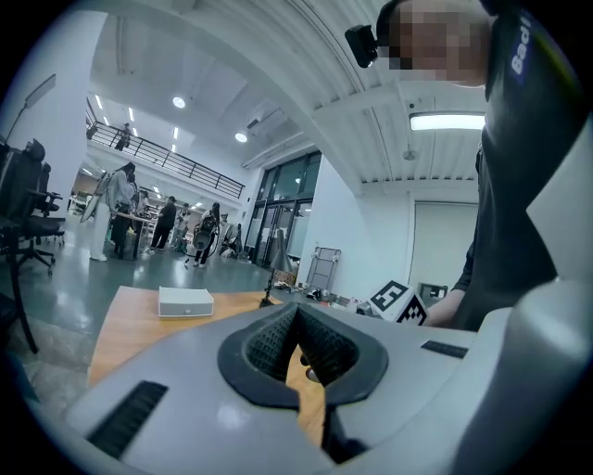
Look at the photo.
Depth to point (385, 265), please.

It's about 2.24 metres away.

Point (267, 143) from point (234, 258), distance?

approx 4.32 metres

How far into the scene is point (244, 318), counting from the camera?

0.08 metres or so.

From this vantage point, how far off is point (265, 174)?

Depth: 5.56 metres.

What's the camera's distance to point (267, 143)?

Approximately 4.37 metres.

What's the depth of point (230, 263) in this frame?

About 3.86 metres.

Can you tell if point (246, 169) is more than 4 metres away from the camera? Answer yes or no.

Yes

